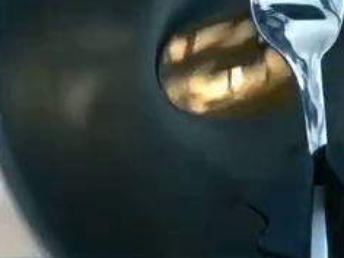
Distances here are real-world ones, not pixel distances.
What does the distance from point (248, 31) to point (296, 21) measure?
3.7 cm

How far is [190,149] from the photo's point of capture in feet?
0.515

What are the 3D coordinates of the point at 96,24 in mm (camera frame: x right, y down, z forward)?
(-20, -29, 136)

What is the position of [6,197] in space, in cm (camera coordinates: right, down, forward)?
(-5.1, 2.1, 16.7)

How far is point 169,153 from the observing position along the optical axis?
0.152 meters

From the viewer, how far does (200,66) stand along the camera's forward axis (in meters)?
0.152

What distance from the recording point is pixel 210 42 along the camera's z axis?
152 mm

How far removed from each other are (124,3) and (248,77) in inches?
1.73

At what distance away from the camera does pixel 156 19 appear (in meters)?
0.154

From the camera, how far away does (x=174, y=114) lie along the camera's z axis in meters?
0.157

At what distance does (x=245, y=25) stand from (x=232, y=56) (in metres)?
0.011

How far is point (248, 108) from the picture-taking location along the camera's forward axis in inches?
6.12

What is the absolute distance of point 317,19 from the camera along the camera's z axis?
113 mm

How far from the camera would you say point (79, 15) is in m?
0.129

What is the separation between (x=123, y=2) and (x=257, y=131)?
0.201ft

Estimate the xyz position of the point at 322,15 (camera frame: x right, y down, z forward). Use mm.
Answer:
(38, -29, 113)

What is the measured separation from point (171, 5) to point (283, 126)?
0.185ft

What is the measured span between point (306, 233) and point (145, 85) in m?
0.095
